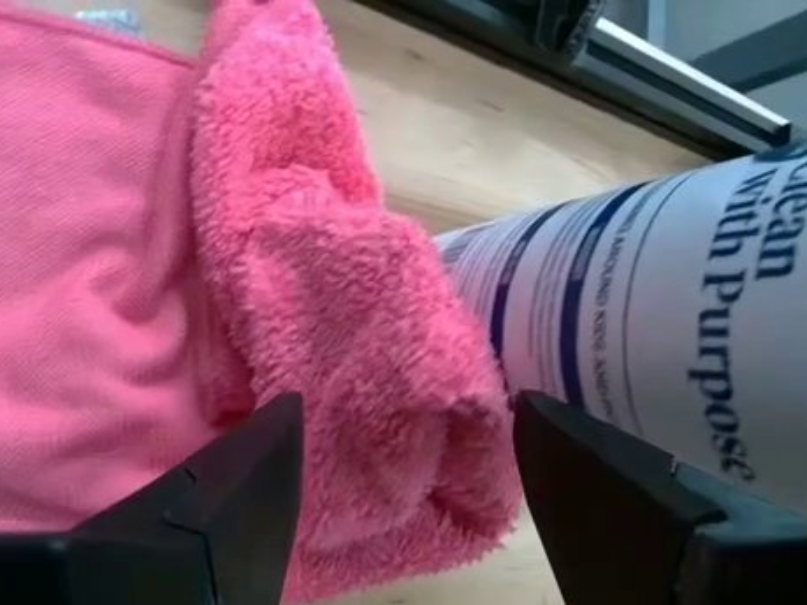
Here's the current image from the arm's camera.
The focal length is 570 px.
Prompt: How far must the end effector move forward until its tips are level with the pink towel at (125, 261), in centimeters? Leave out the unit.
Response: 6.9

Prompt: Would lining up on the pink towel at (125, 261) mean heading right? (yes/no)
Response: no

